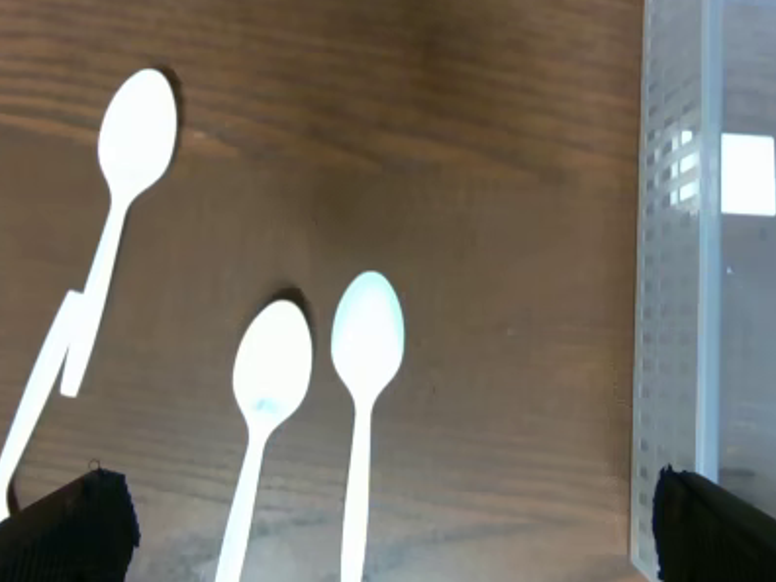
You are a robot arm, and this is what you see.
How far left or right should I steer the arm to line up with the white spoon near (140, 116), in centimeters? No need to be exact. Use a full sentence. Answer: Measured sideways from the fingers, the position of the white spoon near (140, 116) is 13 cm to the left.
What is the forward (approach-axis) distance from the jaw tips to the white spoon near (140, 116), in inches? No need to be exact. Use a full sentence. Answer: To be level with the white spoon near (140, 116), the gripper must still advance 10 in.
